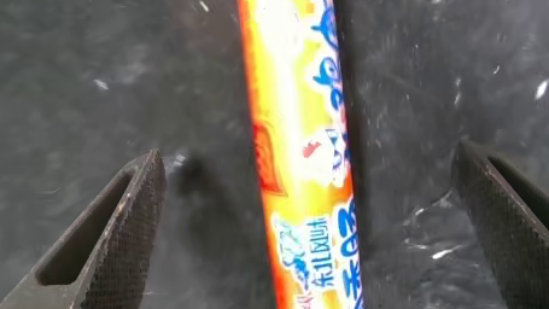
The sausage stick @ x=303, y=197 — depth?
111 millimetres
depth of the spot at pixel x=238, y=57
132 millimetres
Along the viewing direction, how far away is the spot at pixel x=226, y=182?
134 millimetres
In this picture, how far from the camera is the spot at pixel x=432, y=270?
139 millimetres
Let me know whether the spot at pixel x=221, y=104 is farther from the camera than 70 millimetres. (yes/no)
Yes
Along the viewing direction, how far away is the spot at pixel x=167, y=215?
135 millimetres
